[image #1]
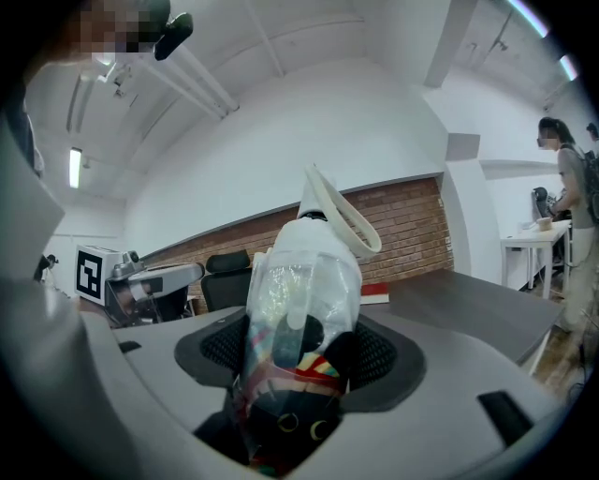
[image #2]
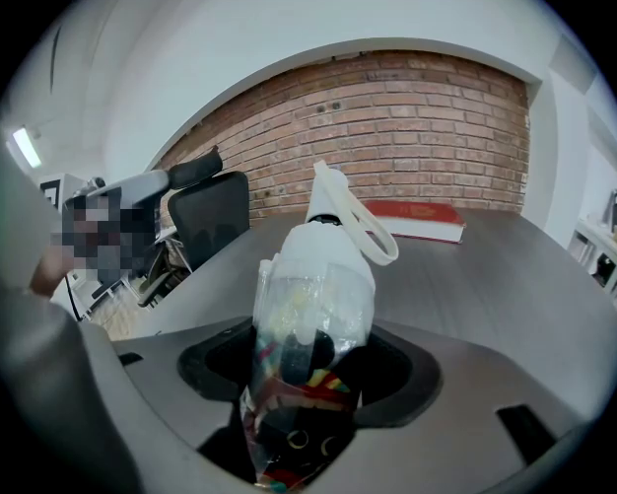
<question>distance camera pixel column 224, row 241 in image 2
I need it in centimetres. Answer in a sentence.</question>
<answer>I'd estimate 78.1 cm.</answer>
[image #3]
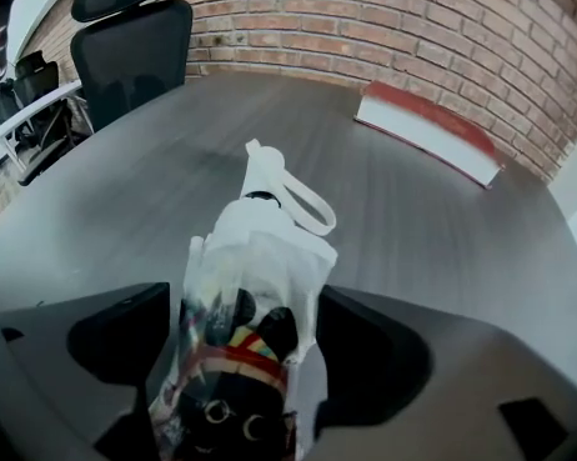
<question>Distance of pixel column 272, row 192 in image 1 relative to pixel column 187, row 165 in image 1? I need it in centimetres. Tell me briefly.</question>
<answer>Roughly 139.0 cm.</answer>
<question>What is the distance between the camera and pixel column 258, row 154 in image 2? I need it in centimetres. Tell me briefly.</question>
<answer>Depth: 75.1 cm.</answer>
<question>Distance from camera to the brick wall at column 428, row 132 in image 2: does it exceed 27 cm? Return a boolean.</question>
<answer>true</answer>
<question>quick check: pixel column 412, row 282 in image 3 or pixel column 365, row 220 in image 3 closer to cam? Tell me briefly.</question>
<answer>pixel column 412, row 282 in image 3</answer>
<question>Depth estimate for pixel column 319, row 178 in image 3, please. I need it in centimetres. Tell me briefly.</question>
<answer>Maybe 21.7 cm.</answer>
